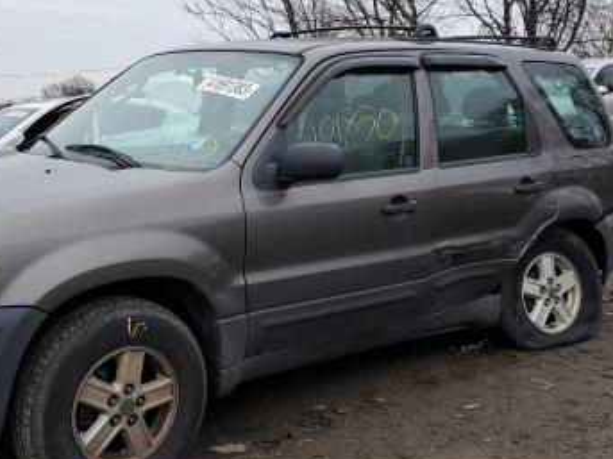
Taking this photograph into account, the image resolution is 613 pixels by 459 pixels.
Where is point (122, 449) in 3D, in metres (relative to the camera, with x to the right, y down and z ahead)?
(-0.70, 0.84, 3.40)

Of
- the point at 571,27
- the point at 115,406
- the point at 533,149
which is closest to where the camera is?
the point at 115,406

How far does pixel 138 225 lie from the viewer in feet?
11.1

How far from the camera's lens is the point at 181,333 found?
135 inches

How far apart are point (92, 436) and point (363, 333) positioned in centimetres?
149

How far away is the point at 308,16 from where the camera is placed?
910 inches

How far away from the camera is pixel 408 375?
4.92m

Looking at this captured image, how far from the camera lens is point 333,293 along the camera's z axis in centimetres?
406

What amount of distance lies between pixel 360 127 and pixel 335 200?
0.44 meters

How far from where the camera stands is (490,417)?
171 inches

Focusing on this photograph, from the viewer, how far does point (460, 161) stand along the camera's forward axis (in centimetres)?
470

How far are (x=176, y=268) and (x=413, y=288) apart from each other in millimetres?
1421

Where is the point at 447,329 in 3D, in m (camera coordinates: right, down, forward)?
(0.72, 0.52, 4.78)

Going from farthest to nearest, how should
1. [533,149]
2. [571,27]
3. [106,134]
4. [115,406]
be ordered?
[571,27] → [533,149] → [106,134] → [115,406]

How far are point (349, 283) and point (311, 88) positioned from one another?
2.89 feet

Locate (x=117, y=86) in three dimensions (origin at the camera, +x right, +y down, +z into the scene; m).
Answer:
(-0.98, -0.74, 4.67)

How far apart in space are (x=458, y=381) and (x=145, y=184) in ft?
7.09

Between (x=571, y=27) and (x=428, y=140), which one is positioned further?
(x=571, y=27)

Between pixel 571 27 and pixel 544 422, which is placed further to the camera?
pixel 571 27

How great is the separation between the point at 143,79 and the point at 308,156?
4.17 ft

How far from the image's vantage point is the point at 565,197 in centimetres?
524

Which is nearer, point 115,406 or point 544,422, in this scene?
point 115,406

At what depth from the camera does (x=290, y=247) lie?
3879mm
